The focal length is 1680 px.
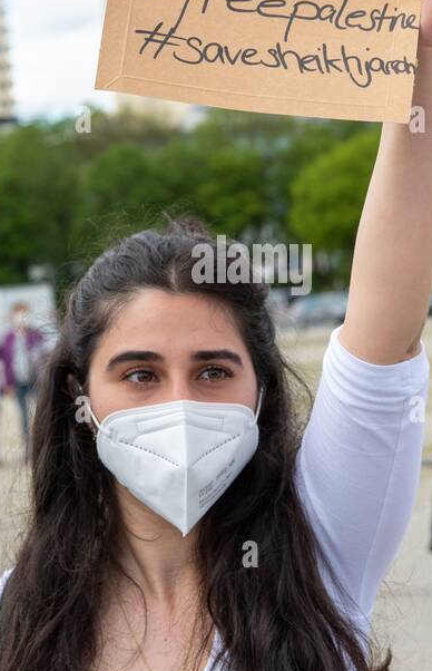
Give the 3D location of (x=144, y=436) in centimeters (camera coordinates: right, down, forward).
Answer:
(-10, 14, 227)

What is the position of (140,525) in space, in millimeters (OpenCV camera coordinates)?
(-106, 267, 2363)

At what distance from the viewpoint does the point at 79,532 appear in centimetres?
238

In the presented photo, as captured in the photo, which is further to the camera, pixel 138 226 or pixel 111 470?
pixel 138 226

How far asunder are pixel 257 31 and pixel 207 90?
107 mm

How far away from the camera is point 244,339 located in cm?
237

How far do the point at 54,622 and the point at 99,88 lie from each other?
0.69m

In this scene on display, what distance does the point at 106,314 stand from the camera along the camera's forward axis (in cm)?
236

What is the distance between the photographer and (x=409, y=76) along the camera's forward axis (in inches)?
83.1

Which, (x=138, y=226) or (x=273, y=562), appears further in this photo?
(x=138, y=226)

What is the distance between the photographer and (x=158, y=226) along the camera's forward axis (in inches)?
108

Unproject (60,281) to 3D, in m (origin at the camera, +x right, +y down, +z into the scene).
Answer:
(-0.28, -0.10, 3.03)

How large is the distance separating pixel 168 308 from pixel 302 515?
1.11 feet

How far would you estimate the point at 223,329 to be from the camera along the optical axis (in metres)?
2.33

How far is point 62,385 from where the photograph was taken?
8.27 ft

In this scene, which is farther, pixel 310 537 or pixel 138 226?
pixel 138 226

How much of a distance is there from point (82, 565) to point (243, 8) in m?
0.77

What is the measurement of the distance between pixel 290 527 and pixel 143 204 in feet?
3.62

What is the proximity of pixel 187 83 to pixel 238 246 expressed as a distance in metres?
0.40

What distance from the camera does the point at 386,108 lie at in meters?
2.11

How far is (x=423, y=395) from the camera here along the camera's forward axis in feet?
7.19
